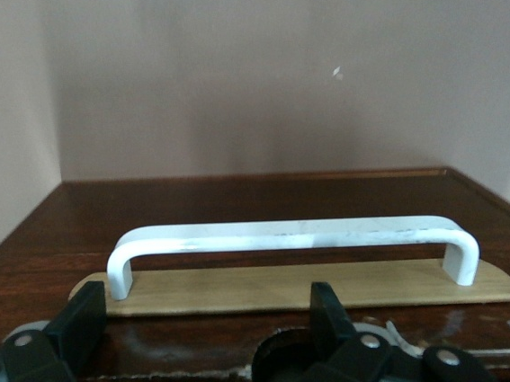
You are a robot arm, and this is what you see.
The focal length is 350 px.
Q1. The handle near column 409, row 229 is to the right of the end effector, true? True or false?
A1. true

